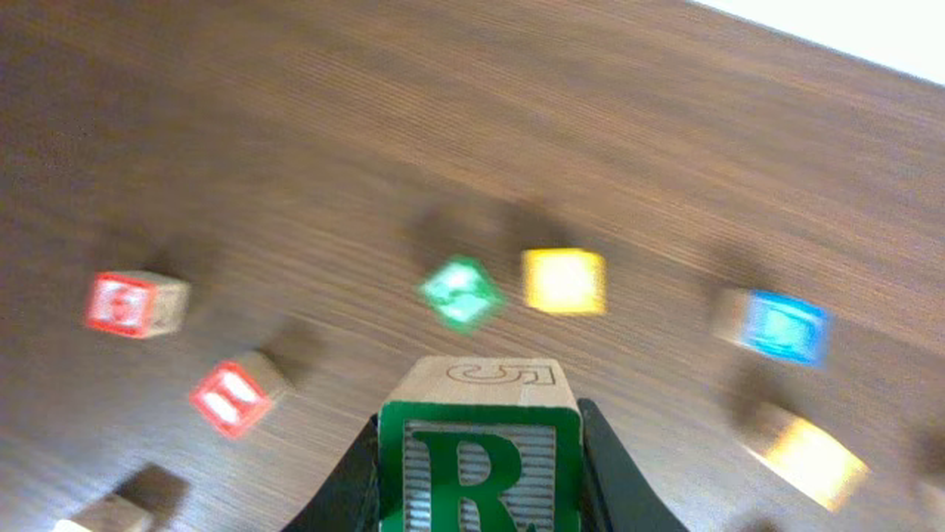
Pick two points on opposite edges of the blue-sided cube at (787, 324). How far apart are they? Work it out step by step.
Real span ≈ 3.2 cm
Edge pixels: (779, 358), (793, 299)
Span in pixels = √((793 − 779)² + (358 − 299)²) = 61 px
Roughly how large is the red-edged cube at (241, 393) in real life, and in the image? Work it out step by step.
Real span ≈ 3.7 cm
Edge pixels: (215, 367), (263, 415)
Span in pixels = √((263 − 215)² + (415 − 367)²) = 68 px
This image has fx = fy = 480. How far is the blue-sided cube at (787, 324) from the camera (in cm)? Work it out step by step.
Distance from the camera = focal length × real span / span in pixels = 480 × 3.2 / 61 = 25.2 cm
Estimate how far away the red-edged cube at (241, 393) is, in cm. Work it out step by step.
Distance from the camera = focal length × real span / span in pixels = 480 × 3.7 / 68 = 26.1 cm
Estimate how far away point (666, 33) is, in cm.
28.3
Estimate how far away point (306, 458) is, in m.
0.28
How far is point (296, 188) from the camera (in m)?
0.28
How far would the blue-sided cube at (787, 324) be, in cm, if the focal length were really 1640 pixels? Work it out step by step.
Distance from the camera = focal length × real span / span in pixels = 1640 × 3.2 / 61 = 86.0 cm
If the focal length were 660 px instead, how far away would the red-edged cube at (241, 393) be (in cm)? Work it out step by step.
Distance from the camera = focal length × real span / span in pixels = 660 × 3.7 / 68 = 35.9 cm
